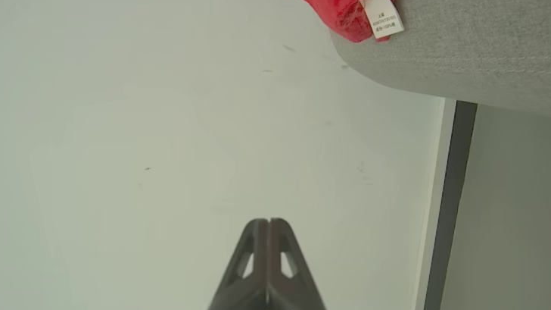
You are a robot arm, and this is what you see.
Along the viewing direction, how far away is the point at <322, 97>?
64.8 centimetres
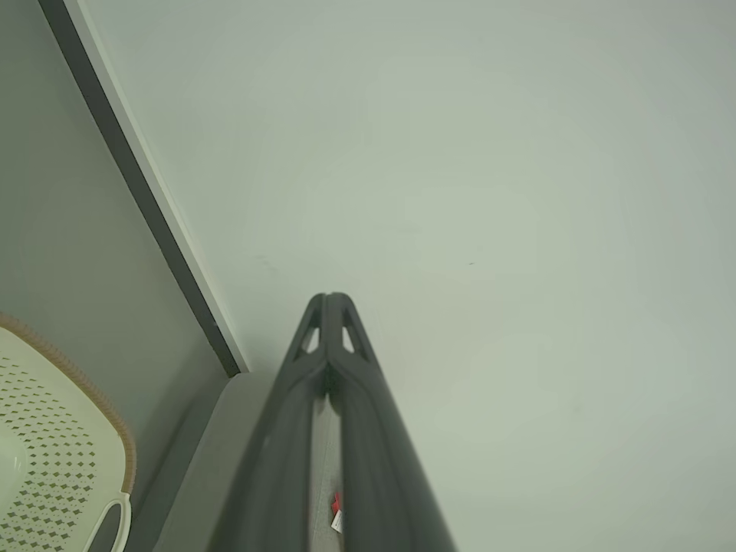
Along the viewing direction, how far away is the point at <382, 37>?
52.3 centimetres
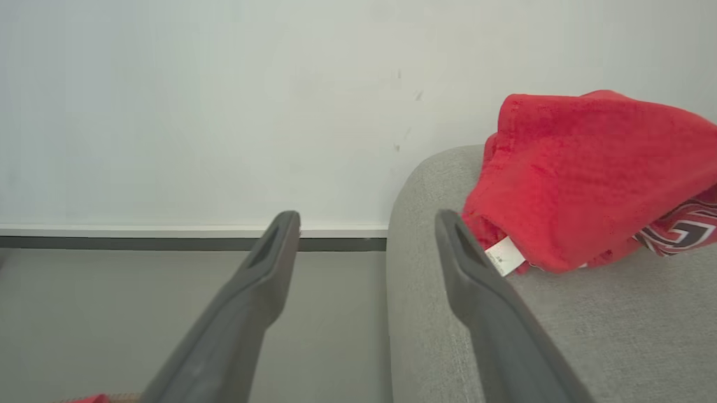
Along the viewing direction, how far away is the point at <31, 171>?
67.2 centimetres
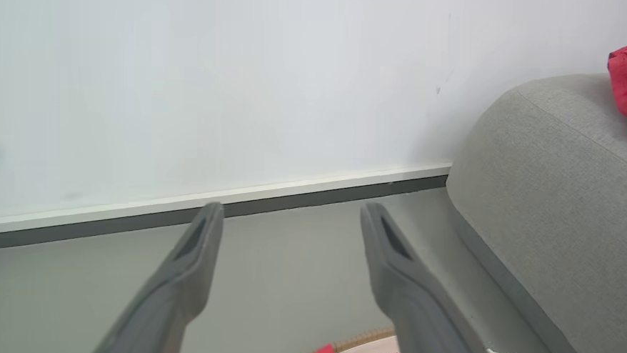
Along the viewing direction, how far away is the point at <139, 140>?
56.2 centimetres
